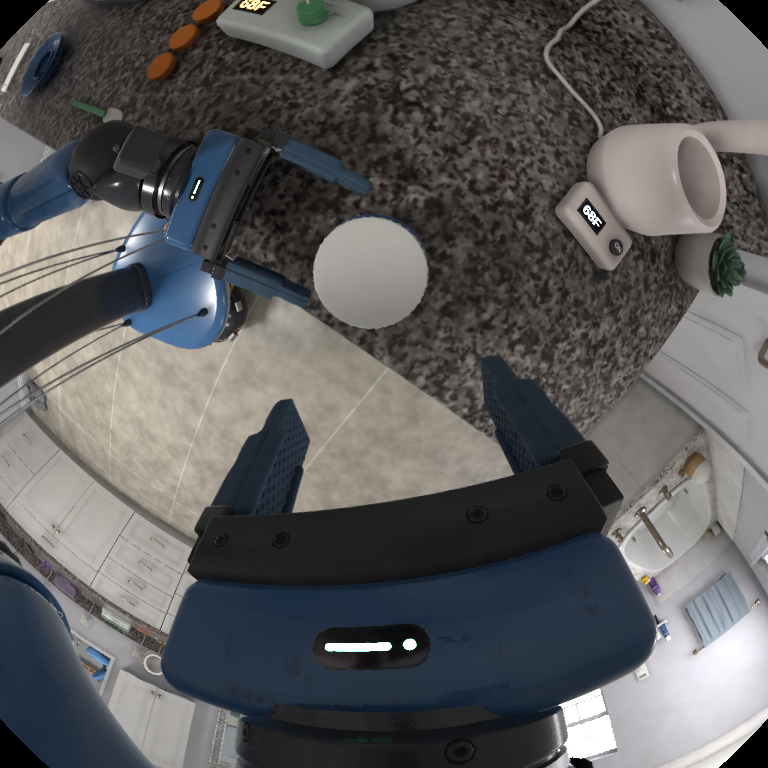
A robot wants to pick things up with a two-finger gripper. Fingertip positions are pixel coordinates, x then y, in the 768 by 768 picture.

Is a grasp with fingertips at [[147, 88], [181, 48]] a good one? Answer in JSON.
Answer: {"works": false, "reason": "blocked"}

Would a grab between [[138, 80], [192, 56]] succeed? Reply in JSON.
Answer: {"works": true}

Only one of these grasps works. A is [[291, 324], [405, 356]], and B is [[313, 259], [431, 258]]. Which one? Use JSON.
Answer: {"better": "B", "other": "misses"}

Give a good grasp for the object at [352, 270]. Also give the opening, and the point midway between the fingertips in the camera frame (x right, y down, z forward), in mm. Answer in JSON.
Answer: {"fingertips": [[311, 250], [432, 290]], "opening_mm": 90, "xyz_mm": [-8, -80, 203]}

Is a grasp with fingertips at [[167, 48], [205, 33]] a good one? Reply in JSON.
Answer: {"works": true}

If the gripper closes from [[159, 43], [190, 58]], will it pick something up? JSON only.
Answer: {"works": false, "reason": "slips"}

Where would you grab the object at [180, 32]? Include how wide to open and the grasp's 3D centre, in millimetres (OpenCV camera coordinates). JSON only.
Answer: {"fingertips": [[170, 32], [202, 47]], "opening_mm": 81, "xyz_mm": [-228, -398, 130]}

